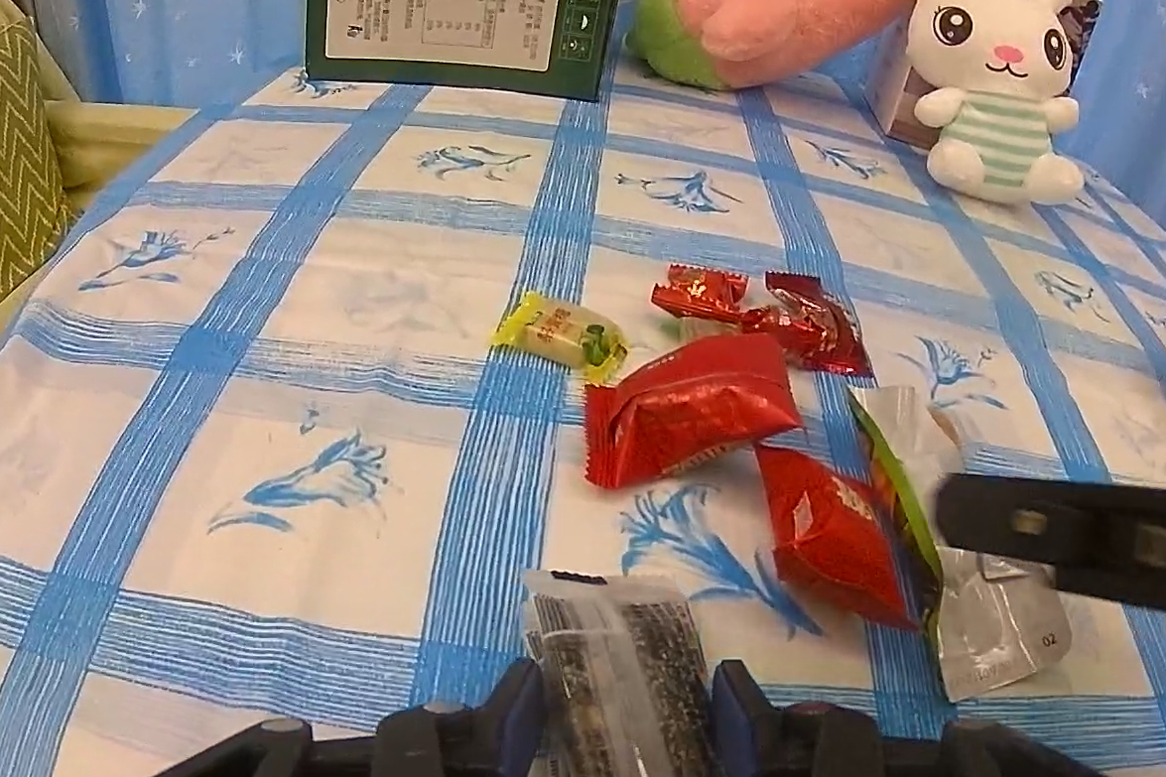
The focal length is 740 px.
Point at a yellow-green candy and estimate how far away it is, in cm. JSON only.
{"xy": [562, 333], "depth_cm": 25.7}
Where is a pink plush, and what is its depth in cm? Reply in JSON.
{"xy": [770, 4], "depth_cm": 43.0}
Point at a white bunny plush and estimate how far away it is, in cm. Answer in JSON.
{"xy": [998, 78], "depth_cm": 39.9}
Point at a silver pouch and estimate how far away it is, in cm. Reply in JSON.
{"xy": [978, 624], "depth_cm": 20.1}
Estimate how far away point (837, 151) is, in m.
0.462
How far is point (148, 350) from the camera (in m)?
0.232
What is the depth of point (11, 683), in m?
0.145
